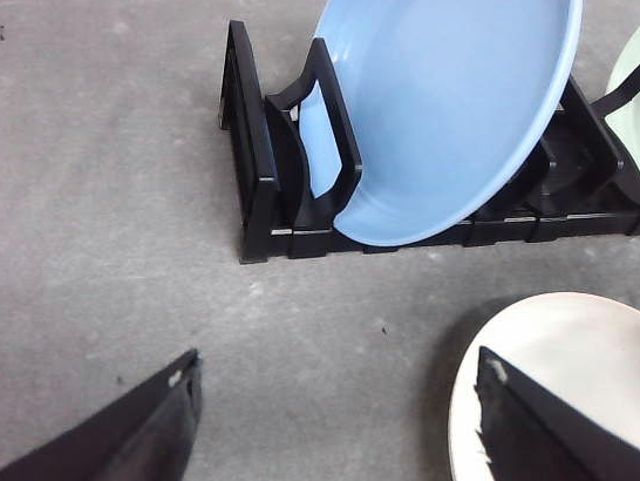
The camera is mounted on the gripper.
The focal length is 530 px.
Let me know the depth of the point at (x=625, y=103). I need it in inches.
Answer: 16.7
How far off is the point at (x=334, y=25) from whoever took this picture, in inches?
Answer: 14.2
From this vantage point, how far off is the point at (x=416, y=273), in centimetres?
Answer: 34.8
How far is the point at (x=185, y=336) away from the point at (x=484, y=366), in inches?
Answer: 8.1
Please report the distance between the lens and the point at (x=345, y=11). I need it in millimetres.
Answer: 358
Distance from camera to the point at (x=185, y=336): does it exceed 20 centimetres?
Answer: Yes
